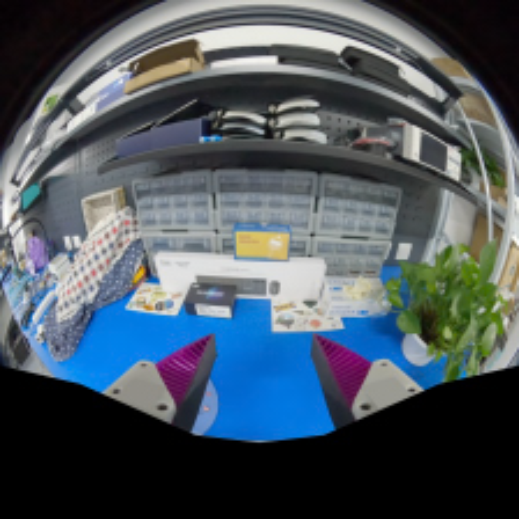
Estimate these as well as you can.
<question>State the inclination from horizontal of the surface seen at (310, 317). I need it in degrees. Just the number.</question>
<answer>1</answer>
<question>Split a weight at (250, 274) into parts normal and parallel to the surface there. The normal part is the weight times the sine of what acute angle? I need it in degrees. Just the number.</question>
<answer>1</answer>
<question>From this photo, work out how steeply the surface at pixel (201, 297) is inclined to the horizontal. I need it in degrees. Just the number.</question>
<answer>3</answer>
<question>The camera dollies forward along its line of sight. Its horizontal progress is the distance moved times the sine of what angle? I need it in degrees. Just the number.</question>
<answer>60</answer>
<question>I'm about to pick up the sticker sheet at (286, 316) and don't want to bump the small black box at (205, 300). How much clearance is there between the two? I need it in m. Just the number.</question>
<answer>0.107</answer>
